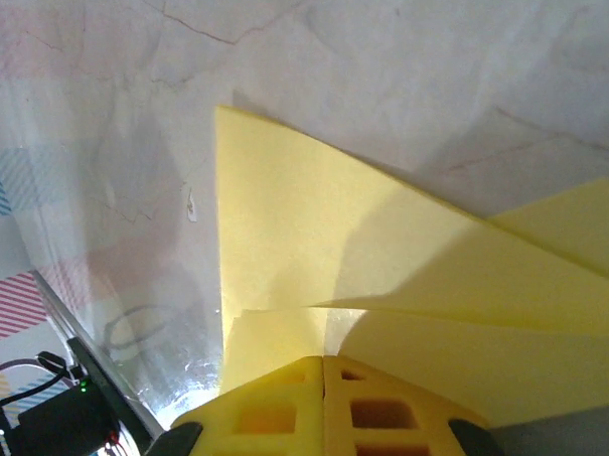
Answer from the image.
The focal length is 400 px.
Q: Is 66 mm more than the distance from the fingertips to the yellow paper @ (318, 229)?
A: yes
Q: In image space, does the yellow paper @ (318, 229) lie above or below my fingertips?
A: above
